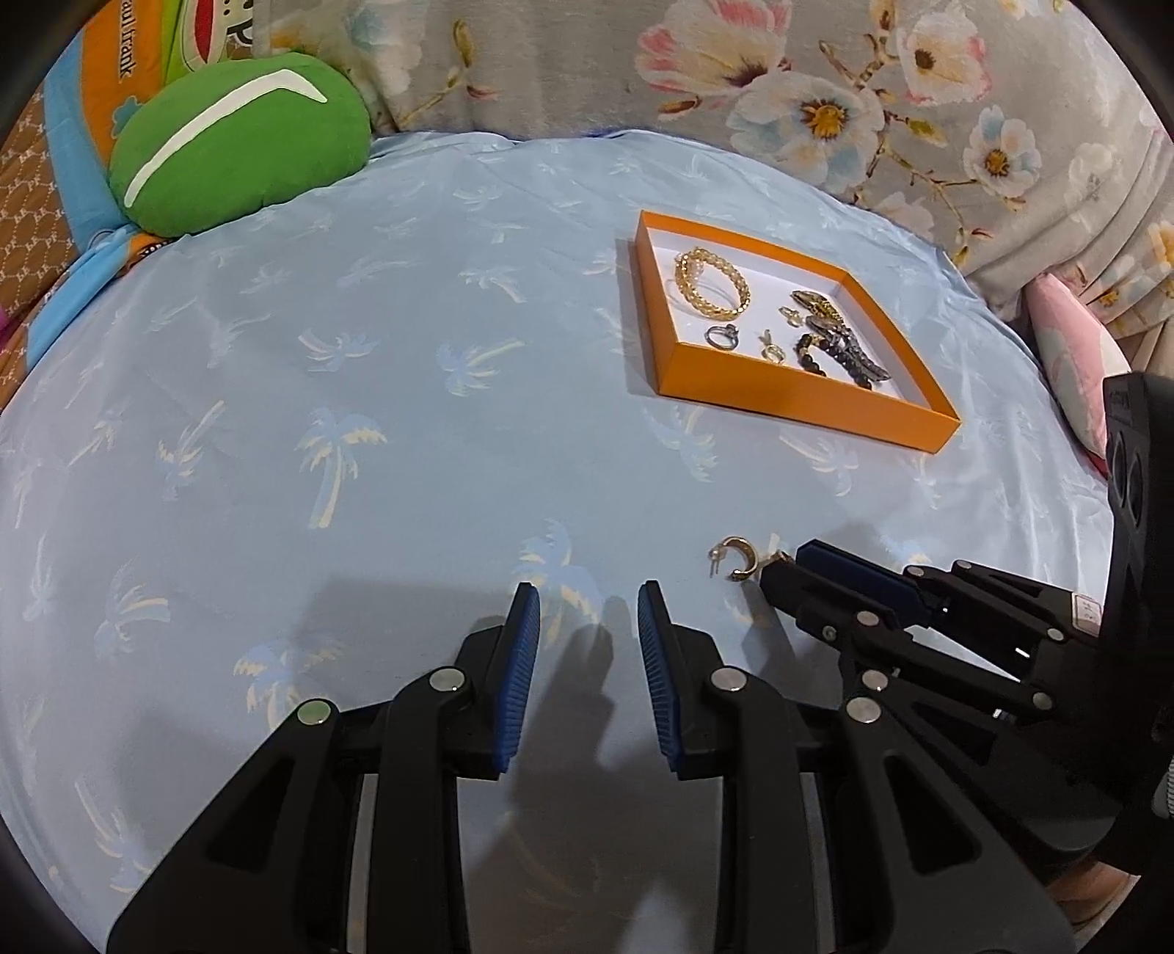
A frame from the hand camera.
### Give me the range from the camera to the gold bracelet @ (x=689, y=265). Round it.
30 centimetres

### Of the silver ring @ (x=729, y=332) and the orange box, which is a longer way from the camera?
the silver ring

